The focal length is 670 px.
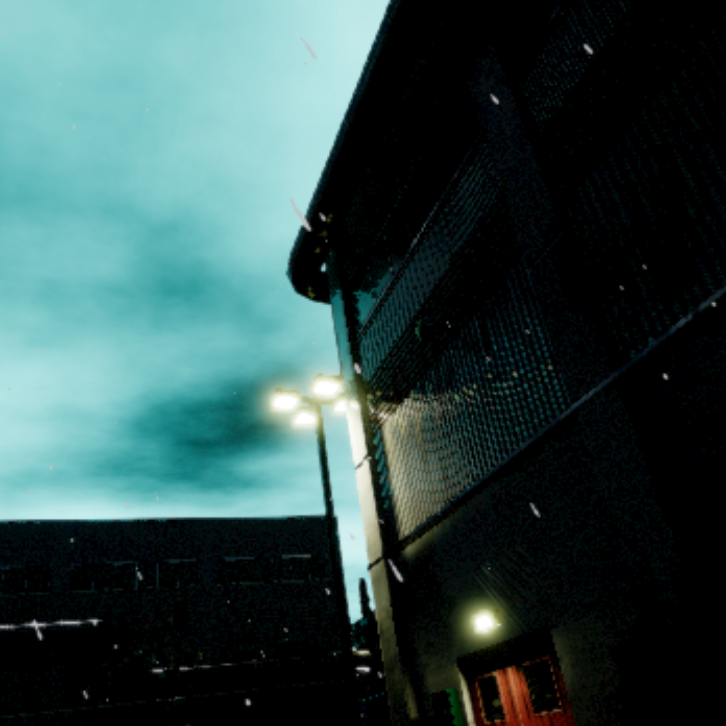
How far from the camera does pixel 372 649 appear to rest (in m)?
53.2

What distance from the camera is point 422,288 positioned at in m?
14.5

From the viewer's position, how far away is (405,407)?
1484cm

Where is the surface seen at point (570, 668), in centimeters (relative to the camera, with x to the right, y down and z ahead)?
(293, 438, 923)

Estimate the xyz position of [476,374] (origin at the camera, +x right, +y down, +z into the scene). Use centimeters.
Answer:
(206, 29, 1219)

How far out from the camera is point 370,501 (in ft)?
51.7

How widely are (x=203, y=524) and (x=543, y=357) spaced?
33548mm

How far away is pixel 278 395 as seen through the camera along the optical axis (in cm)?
1768

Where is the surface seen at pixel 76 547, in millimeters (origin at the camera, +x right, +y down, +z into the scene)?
(-16248, 10665, 36813)

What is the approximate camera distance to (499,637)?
1085 cm

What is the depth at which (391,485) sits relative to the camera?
600 inches

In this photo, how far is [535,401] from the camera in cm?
1052

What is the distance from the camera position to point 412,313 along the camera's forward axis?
1490cm
